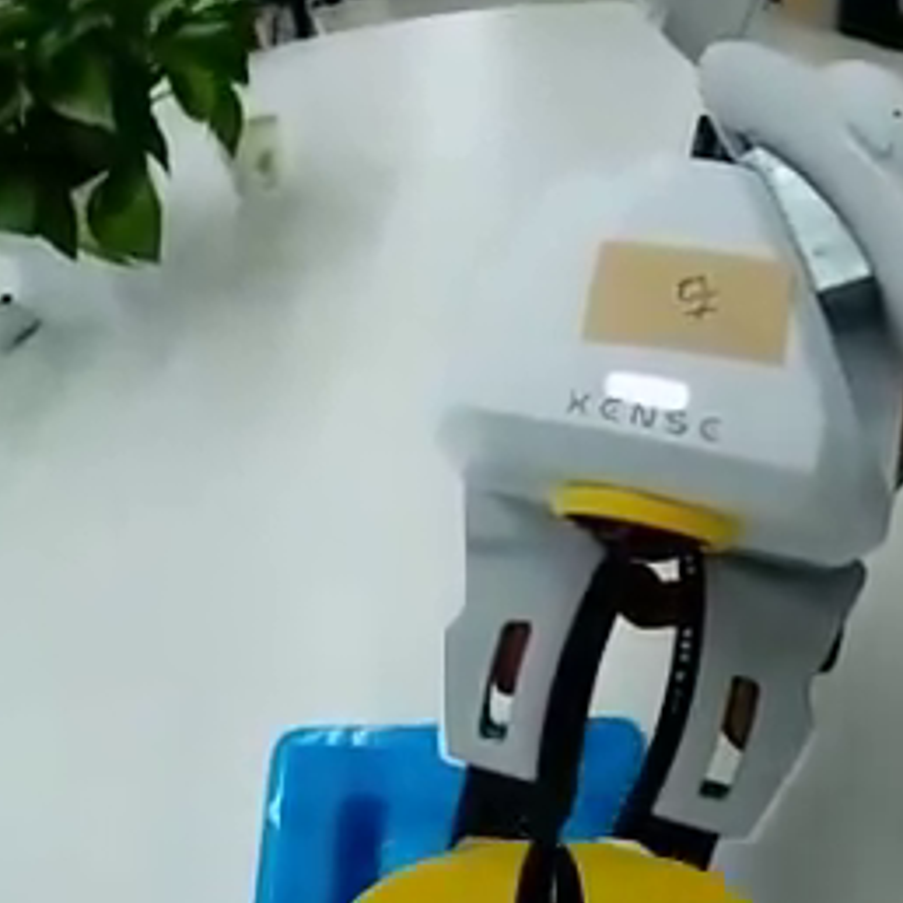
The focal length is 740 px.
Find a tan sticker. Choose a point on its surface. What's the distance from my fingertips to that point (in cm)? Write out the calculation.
Where the fingertips would meet: at (561, 856), depth: about 11.6 cm
Tan sticker: at (656, 295), depth: about 8.7 cm
Ahead = object depth - fingertip depth = 8.7 - 11.6 = -2.9 cm
Right of the fingertips: about 1.1 cm
Down from the fingertips: about -8.5 cm
Distance = sqrt(ahead^2 + right^2 + down^2) = sqrt((-2.9)^2 + 1.1^2 + (-8.5)^2) = 9.0 cm
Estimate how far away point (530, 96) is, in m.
0.82
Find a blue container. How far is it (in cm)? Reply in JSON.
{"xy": [362, 803], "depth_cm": 25.4}
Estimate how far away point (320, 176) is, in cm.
68.9
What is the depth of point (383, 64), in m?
1.04
